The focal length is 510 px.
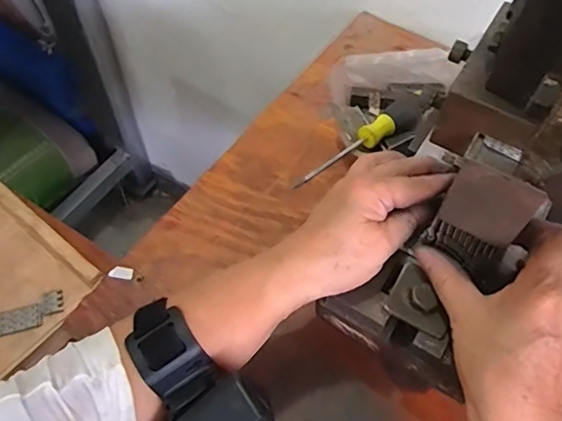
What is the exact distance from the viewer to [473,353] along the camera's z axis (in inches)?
10.60

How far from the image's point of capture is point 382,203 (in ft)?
1.021

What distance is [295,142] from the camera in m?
0.512

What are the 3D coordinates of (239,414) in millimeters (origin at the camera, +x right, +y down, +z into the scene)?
(-22, 107, 266)

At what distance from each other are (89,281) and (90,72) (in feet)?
2.648

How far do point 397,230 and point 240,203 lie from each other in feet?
0.652

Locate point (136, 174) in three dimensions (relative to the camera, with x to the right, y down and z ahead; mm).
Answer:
(-374, -93, 1318)

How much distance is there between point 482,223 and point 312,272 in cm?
9.9

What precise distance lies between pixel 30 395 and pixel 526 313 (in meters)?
0.264

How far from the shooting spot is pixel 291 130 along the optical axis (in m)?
0.521

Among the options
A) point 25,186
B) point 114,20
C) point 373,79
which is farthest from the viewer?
point 25,186

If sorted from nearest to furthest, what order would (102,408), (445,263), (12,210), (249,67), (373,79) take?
(102,408) → (445,263) → (12,210) → (373,79) → (249,67)

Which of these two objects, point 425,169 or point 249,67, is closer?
point 425,169

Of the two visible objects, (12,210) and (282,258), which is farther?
(12,210)

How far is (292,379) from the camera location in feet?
1.285

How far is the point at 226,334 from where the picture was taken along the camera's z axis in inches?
11.53

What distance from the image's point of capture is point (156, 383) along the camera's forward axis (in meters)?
0.284

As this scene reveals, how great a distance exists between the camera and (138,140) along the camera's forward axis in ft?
4.085

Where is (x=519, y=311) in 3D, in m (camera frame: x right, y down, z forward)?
(0.123, 0.052, 0.259)

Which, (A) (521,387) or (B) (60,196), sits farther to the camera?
(B) (60,196)

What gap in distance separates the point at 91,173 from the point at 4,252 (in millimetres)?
778

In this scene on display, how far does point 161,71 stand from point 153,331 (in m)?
0.860

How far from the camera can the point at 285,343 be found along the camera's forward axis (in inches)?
15.87
